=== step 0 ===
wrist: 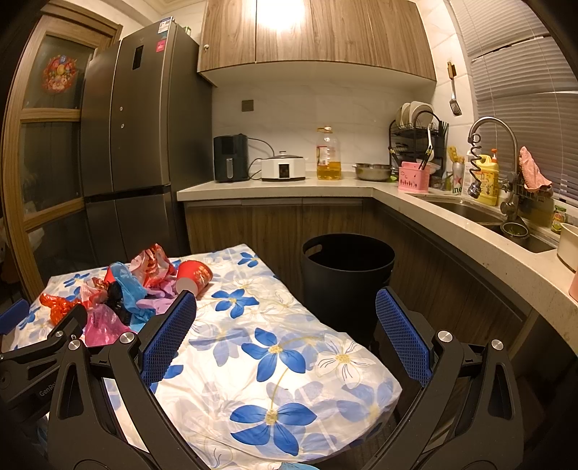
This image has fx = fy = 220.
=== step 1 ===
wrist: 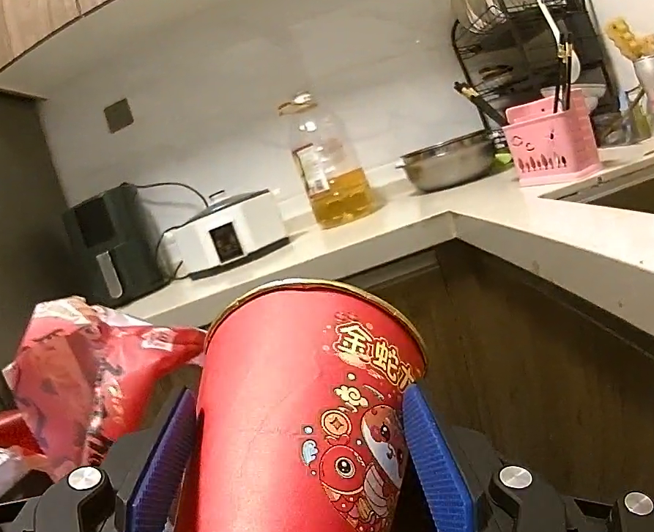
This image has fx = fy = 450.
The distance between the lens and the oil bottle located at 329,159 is one thousand fifty-one millimetres.
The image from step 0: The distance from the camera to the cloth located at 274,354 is two hundred ninety-five millimetres.
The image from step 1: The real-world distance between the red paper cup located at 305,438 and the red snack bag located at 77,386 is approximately one hundred fourteen millimetres.
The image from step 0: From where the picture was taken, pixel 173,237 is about one thousand two millimetres away.
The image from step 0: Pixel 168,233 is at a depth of nine hundred sixty-one millimetres.
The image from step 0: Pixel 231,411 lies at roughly two hundred two millimetres from the camera.
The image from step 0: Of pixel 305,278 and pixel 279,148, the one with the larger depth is pixel 279,148.
